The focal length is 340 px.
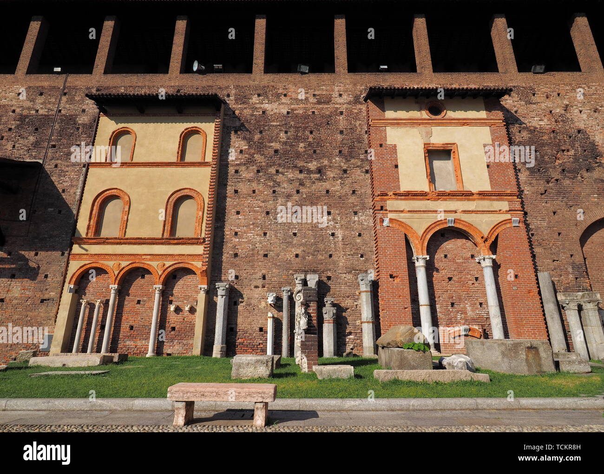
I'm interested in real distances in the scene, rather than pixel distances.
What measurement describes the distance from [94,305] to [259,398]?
11.8 m

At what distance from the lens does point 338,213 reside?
1479cm

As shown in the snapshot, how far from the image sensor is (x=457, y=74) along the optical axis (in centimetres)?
1734

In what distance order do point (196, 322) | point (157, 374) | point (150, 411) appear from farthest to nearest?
point (196, 322)
point (157, 374)
point (150, 411)

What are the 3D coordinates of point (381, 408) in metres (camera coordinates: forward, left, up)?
(6.16, -1.46, -3.16)

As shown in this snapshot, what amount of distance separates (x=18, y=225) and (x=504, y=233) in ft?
67.6

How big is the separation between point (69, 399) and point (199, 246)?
8.13 metres

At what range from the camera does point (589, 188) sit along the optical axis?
14.7 metres

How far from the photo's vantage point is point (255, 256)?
14.3 meters

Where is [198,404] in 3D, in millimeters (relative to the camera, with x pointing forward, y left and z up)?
(6230, 1930, -3118)

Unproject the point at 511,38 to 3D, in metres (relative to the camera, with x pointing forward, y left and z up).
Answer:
(18.75, -11.73, 11.12)

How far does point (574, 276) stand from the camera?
536 inches

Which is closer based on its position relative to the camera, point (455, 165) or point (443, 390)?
point (443, 390)

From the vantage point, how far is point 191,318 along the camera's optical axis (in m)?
13.5

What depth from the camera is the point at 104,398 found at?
6359mm

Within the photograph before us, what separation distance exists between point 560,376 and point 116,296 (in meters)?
15.0

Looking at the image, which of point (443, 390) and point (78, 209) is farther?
point (78, 209)

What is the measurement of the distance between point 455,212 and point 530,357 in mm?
6517

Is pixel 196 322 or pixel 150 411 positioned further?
pixel 196 322

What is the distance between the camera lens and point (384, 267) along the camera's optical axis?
13125 mm

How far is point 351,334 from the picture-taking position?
13234 mm

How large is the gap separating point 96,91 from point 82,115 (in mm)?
1547

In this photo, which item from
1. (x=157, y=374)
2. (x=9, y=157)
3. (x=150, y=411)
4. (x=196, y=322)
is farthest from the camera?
(x=9, y=157)
